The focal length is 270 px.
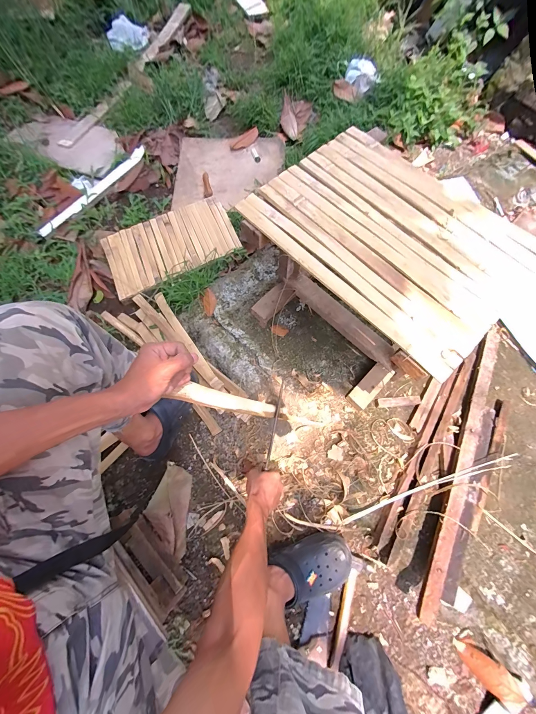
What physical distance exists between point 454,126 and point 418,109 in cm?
19.3

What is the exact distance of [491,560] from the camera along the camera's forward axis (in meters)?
0.63

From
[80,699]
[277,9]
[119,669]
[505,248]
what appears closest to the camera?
[80,699]

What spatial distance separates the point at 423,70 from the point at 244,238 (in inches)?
45.38

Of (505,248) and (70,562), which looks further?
(505,248)

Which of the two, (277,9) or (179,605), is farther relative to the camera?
(277,9)

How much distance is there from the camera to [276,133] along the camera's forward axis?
4.174 ft

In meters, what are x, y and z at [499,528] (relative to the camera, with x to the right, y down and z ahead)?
(0.584, 0.433, 0.654)

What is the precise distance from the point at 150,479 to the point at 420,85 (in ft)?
6.06

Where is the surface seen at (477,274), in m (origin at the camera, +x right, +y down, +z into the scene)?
(0.385, -0.151, 0.492)

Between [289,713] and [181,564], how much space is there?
0.41 metres

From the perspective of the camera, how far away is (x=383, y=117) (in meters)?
1.13

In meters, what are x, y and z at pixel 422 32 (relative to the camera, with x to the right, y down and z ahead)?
(0.797, -1.669, 1.423)

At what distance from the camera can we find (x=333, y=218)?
1.779 ft

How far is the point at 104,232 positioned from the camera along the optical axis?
3.526 feet

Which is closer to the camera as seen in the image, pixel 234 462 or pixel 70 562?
pixel 70 562

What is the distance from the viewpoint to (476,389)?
0.75 m

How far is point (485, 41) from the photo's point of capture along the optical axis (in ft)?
4.03

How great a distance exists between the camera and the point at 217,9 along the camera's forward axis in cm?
168.4

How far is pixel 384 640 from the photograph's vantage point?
24.25 inches

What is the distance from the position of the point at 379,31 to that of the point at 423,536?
242.7cm

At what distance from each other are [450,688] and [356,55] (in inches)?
88.93

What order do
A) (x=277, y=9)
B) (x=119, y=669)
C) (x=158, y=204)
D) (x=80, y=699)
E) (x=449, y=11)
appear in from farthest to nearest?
(x=277, y=9) > (x=449, y=11) > (x=158, y=204) > (x=119, y=669) > (x=80, y=699)
